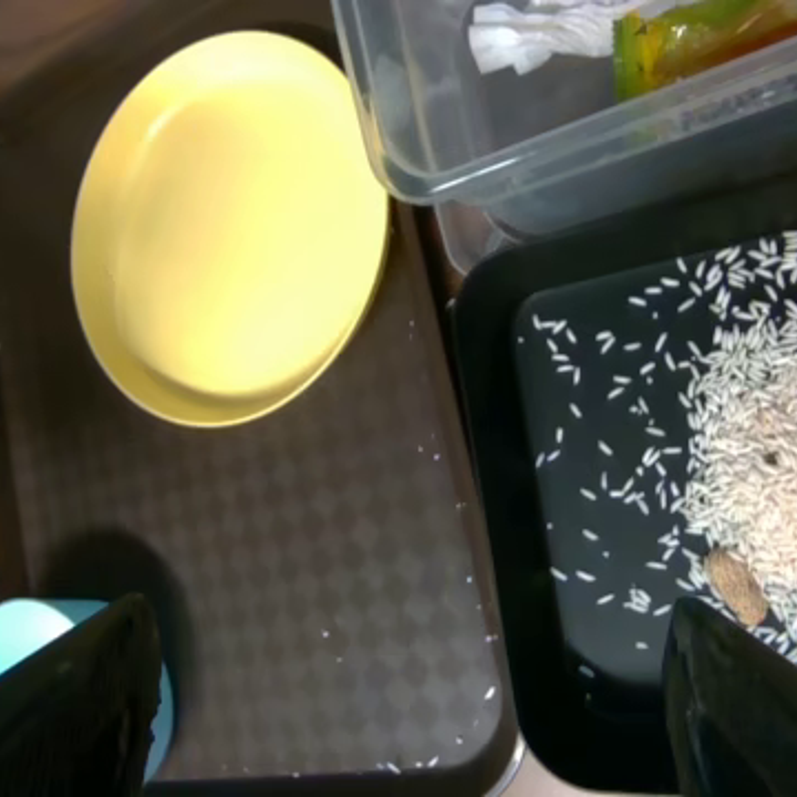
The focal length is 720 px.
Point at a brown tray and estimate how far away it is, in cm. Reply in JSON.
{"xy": [288, 523], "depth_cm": 33.6}
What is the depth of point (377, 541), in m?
0.315
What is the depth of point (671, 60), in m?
0.245
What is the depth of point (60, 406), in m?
0.405
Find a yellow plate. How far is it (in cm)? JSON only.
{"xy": [235, 206], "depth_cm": 35.3}
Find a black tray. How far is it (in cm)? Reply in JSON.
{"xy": [590, 718], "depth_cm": 27.3}
